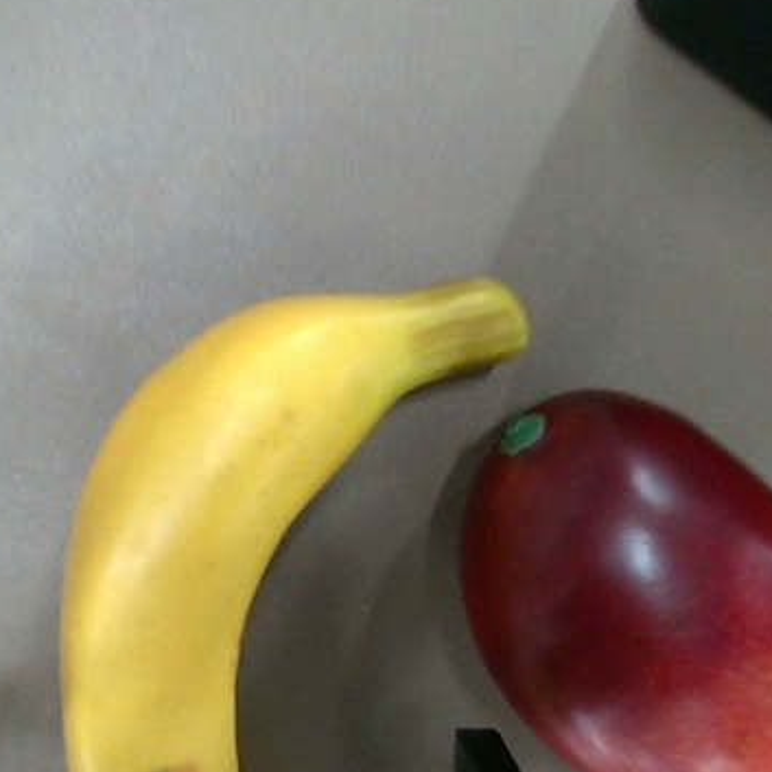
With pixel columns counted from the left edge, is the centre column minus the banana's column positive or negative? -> positive
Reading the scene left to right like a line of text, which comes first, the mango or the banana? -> the banana
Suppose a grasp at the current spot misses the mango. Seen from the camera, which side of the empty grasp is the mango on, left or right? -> right
